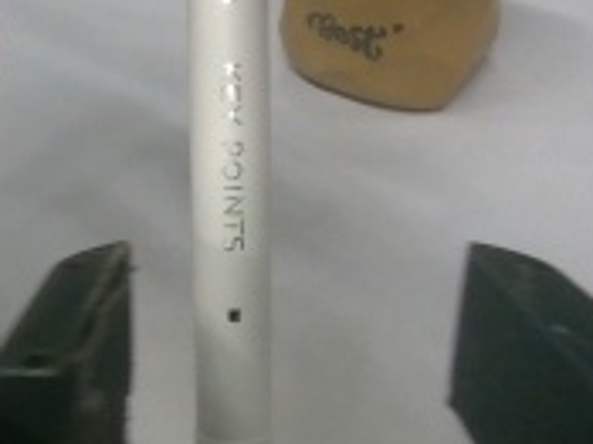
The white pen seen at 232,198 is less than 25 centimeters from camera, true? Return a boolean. true
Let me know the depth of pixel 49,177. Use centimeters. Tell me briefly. Maybe 28.0 centimeters.
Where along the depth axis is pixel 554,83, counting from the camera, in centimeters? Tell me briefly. Looks like 30.2 centimeters.
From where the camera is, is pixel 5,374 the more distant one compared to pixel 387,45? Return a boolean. false
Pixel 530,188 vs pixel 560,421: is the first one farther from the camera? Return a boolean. true
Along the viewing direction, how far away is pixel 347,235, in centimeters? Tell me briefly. Roughly 25.1 centimeters.
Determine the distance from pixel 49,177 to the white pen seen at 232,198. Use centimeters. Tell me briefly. It comes to 18.6 centimeters.
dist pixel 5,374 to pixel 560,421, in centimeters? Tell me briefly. About 5.5 centimeters, straight-line.
